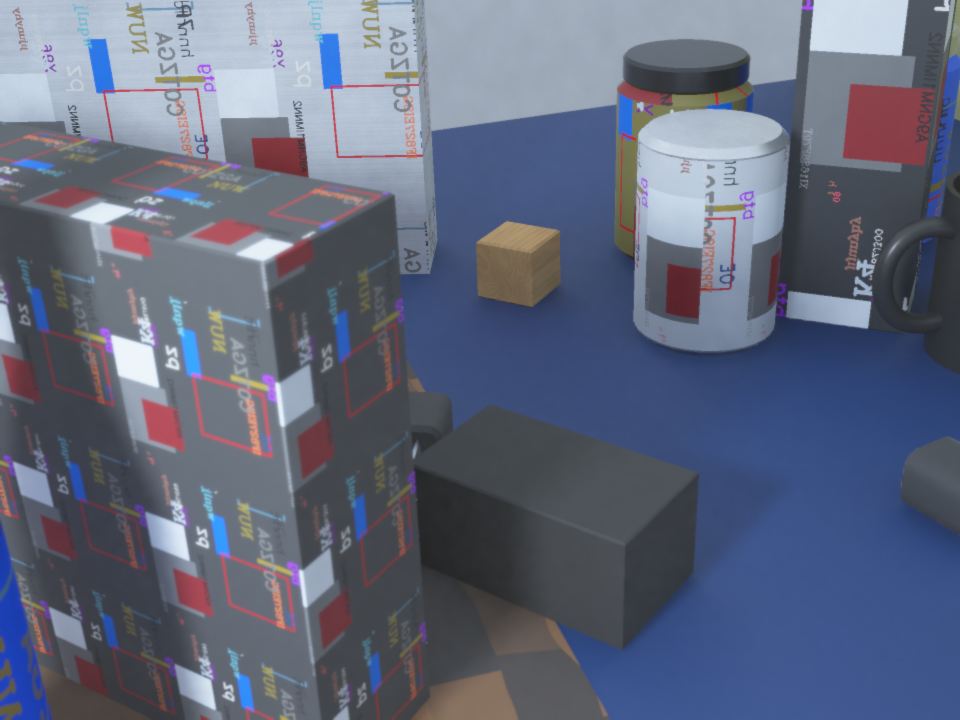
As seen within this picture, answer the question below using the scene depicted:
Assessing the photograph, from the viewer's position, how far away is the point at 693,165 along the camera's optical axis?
583mm

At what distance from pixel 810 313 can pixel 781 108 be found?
0.41 m

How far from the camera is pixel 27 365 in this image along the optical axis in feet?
1.19

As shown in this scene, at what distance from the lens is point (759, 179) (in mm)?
587

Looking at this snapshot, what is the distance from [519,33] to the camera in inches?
121.37

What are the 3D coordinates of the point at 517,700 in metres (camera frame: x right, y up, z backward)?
(0.013, -0.115, -0.414)

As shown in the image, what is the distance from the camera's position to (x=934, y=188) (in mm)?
724

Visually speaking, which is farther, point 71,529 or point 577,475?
point 577,475

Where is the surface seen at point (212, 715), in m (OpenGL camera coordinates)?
(-0.085, -0.112, -0.390)

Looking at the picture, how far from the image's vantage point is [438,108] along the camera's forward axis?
123.68 inches

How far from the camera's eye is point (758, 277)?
613mm

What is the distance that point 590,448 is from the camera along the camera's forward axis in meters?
0.47

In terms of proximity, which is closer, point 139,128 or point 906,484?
point 906,484

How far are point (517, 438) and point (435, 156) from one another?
1.636 ft

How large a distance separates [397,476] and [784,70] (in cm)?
307.4

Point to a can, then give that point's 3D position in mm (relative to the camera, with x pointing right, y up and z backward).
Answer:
(709,230), at (111, 63, -596)

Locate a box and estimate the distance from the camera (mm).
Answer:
(557,522), 427 mm

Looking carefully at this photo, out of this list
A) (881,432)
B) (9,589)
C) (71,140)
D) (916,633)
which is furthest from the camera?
(881,432)

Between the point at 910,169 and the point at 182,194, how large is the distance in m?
0.40
